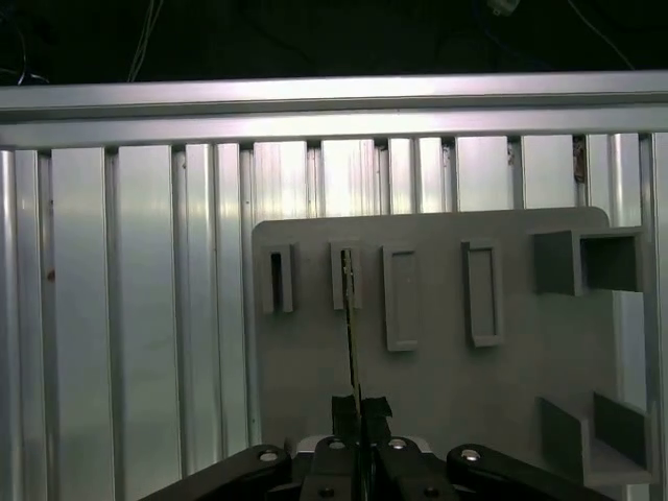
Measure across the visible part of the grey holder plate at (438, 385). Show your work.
Actual size ≈ 20.7 cm
Edge pixels: (258, 359), (613, 345)
Apparent size = √((613 - 258)² + (359 - 345)²) = 355 px
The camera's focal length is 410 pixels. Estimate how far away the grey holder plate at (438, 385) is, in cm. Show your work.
Distance = focal length · actual size / apparent size = 410 · 20.7 / 355 = 23.9 cm
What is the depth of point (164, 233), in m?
0.244
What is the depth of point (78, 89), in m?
0.241
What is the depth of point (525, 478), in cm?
9.6
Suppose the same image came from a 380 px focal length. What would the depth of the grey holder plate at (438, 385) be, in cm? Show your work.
Distance = focal length · actual size / apparent size = 380 · 20.7 / 355 = 22.2 cm
